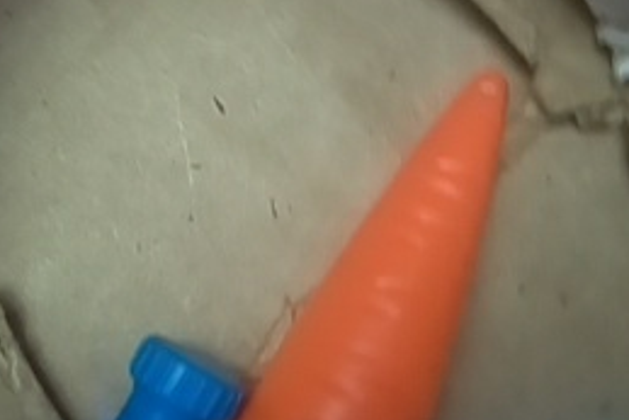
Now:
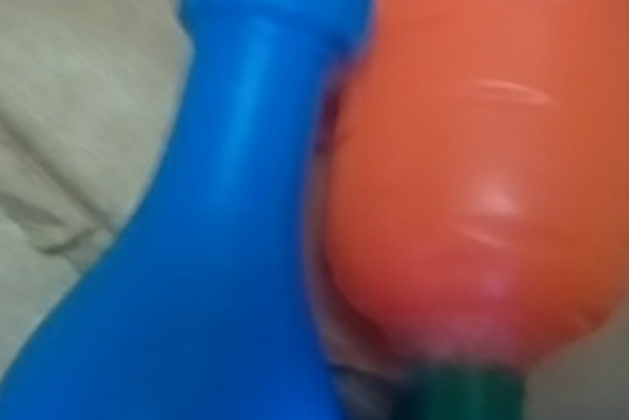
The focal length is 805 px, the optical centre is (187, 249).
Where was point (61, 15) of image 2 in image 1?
[103, 312]
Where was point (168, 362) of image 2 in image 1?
out of view
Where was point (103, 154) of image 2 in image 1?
[105, 406]
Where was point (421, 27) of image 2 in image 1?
out of view
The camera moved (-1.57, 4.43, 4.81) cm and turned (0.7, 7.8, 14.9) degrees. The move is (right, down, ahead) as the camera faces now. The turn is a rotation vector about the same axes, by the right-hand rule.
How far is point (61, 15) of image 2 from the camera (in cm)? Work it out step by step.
Match in image 1: (103, 312)
Lens distortion: small
With the camera's turn undone = (103, 312) rotated by (-0.7, -7.8, -14.9) degrees = (12, 358)
Parallax in y = 358 - 15 = 343 px
Pixels from centre = 358 - 249 = 109 px
Depth = (focal length · move down - pixels from centre · move ahead) / parallax = (805 · 4.43 - 109 · 4.81) / 343 = (3566.15 - 524.29) / 343 = 3041.86 / 343 = 8.9 cm
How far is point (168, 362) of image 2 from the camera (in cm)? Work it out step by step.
Match in image 1: out of view, so can't triangulate
Depth ≈ 5.9 cm
